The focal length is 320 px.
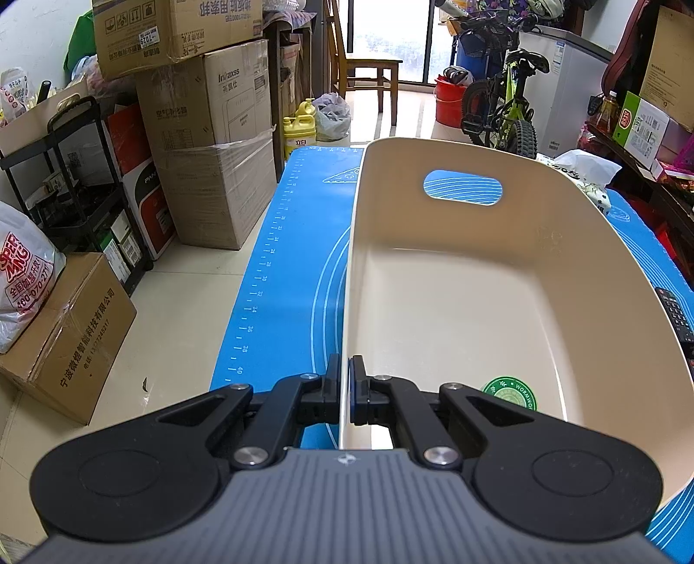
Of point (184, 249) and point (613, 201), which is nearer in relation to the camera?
point (613, 201)

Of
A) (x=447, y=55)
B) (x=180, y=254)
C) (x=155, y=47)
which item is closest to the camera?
(x=155, y=47)

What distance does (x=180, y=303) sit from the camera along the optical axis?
2.837ft

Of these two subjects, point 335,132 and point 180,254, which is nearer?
point 180,254

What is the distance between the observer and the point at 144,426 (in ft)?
0.194

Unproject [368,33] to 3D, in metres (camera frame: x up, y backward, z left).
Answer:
(2.278, -2.287, -0.173)

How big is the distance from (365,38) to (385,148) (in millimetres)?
2967

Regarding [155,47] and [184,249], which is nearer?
[155,47]

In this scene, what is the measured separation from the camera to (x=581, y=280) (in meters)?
0.230

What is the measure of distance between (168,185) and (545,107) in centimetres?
156.6

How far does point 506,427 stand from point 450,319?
0.216 m

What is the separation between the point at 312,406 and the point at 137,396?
2.645 ft

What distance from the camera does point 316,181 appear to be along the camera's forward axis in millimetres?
435

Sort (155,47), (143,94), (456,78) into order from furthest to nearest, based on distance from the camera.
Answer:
(456,78)
(143,94)
(155,47)

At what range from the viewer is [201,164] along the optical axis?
0.796 metres

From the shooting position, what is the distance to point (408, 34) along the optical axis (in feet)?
7.463

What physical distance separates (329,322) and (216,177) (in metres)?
0.738

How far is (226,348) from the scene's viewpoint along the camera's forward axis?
251mm

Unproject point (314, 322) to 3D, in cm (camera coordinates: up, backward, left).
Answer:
(-3.2, -27.3, 2.9)

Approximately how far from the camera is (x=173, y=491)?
43 mm

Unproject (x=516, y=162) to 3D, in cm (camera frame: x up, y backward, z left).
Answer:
(11.7, -26.5, -16.0)

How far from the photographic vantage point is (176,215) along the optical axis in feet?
3.123

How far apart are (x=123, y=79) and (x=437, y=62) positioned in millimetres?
2801
